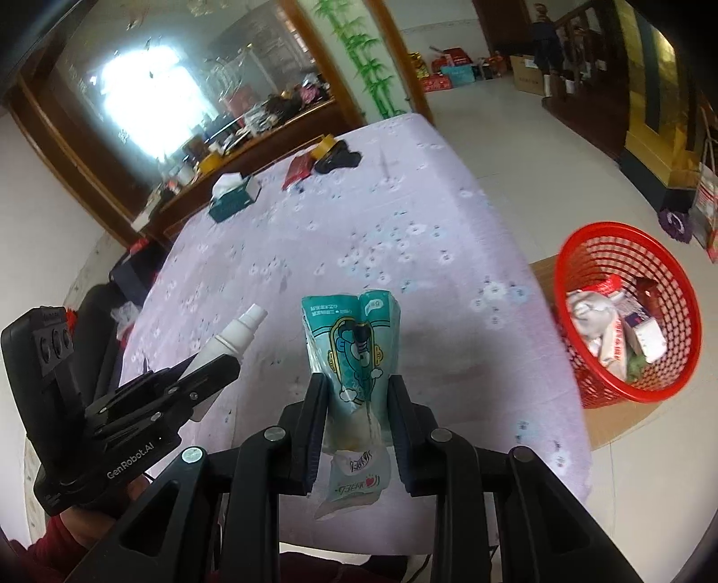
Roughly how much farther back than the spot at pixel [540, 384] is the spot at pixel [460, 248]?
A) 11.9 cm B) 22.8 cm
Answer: A
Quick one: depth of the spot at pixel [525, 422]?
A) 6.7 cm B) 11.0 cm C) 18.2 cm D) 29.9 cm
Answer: C
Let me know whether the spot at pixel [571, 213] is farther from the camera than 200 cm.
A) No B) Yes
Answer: A
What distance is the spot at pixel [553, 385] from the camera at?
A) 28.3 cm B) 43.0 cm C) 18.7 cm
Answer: C
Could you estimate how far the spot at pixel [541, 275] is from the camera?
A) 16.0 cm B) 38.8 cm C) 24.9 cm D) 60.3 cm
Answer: B
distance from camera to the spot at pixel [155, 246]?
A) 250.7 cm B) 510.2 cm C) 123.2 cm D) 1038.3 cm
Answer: C
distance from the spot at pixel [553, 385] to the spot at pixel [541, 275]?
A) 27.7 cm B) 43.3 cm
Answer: A
